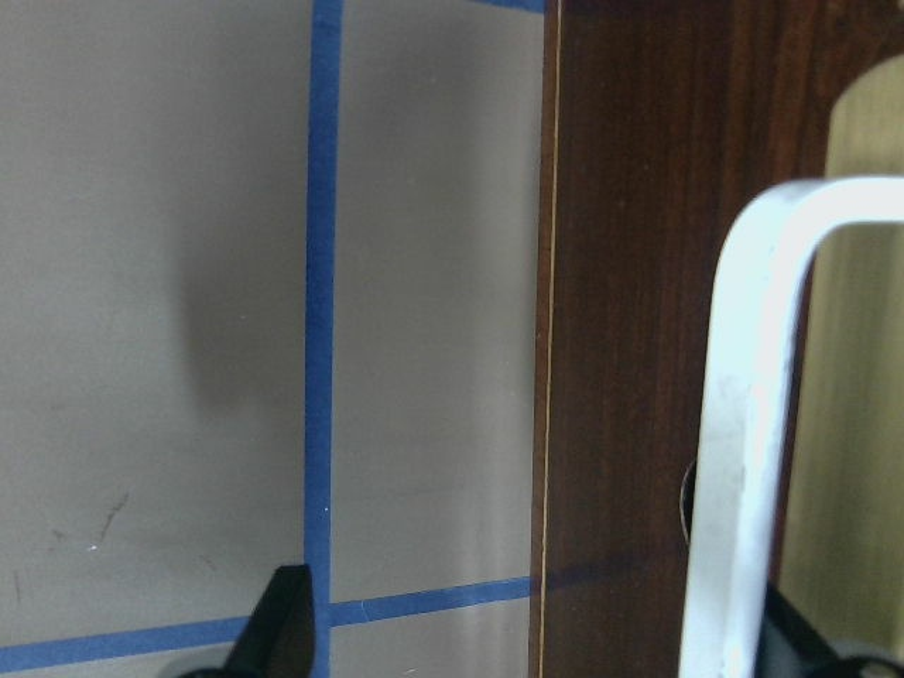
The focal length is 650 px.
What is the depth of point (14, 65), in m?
0.195
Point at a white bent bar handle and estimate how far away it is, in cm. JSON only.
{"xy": [777, 233], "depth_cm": 11.0}
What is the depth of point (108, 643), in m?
0.235
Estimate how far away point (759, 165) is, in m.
0.157
